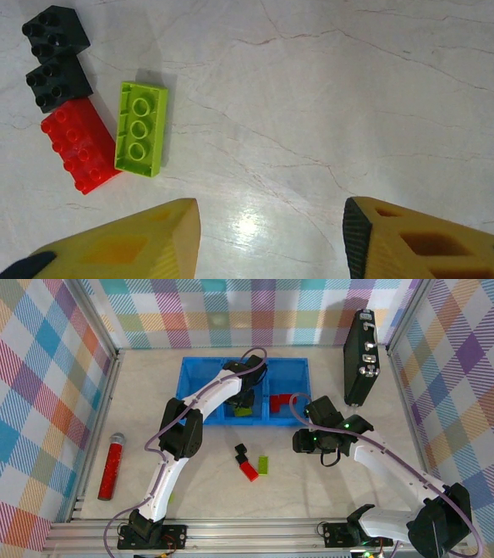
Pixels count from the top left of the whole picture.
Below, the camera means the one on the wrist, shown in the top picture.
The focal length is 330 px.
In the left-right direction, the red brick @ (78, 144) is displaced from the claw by 136 mm left.
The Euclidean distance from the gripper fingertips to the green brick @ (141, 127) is 170 mm.
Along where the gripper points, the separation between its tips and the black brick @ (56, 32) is 158 mm.
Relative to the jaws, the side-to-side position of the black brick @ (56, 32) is 151 mm left.
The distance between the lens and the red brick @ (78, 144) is 236 mm.
